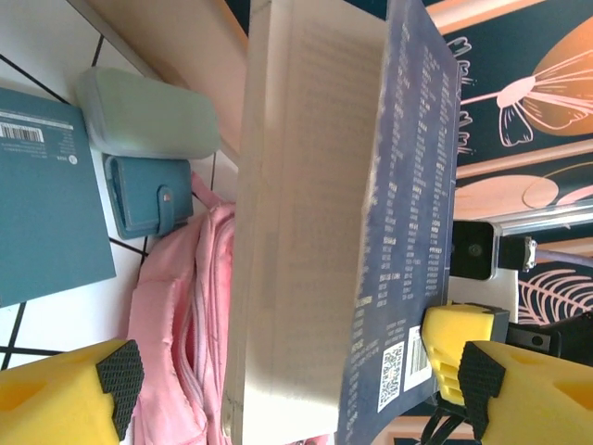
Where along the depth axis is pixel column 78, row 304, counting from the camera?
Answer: The camera is 29.1 cm from pixel column 78, row 304.
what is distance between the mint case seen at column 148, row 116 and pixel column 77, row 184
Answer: Somewhere around 9.3 cm.
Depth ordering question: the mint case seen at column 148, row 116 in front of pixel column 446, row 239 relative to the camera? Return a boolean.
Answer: false
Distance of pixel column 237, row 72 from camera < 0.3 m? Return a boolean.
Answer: false
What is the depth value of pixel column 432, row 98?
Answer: The camera is 16.1 cm from pixel column 432, row 98.
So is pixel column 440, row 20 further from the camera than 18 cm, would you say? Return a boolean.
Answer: true
